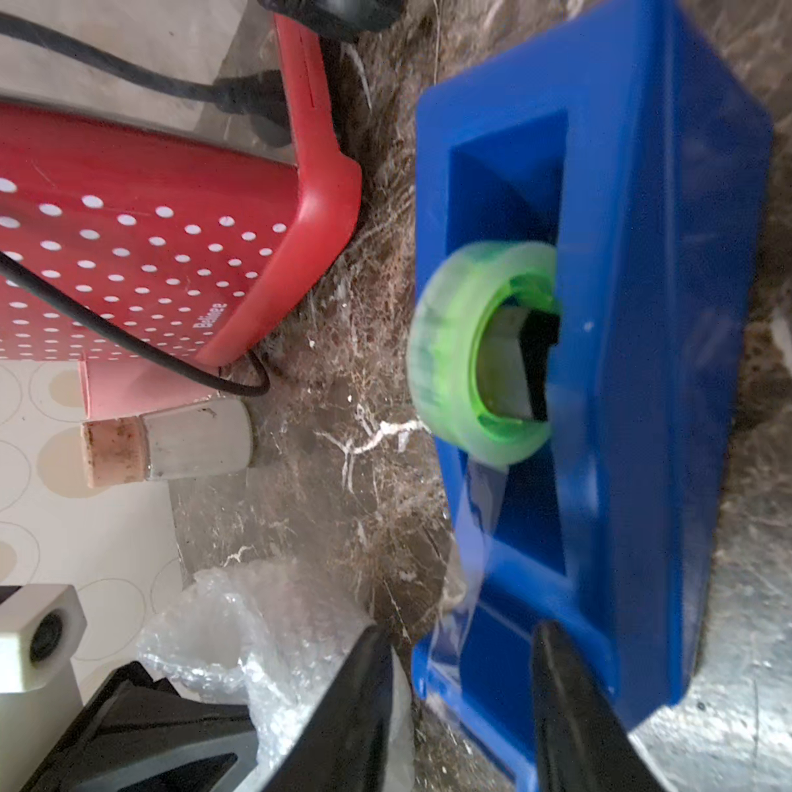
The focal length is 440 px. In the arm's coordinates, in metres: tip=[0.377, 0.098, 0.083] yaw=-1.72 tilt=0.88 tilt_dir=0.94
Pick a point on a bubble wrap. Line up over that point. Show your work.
Bubble wrap: at (253, 639)
Spot straight below the gripper: (531, 603)
Gap right in the picture: about -0.143 m
Gap up in the picture: about -0.068 m
Picture right, in the arm's axes = (cos(yaw), sin(yaw)) = (cos(-1.72), sin(-1.72)) = (-0.149, -0.989)
Picture up, in the arm's axes = (-sin(yaw), cos(yaw)) = (0.989, -0.149)
Move = gap right * picture right + gap up * picture up = -0.143 * (-0.149, -0.989) + (-0.068) * (0.989, -0.149) = (-0.046, 0.152) m
New position = tip + move = (0.377, 0.098) + (-0.046, 0.152) = (0.331, 0.250) m
Distance to move = sqrt((-0.046)^2 + 0.152^2) = 0.159 m
Lined up before moving (within 0.02 m)? 0.159 >= 0.02, so no
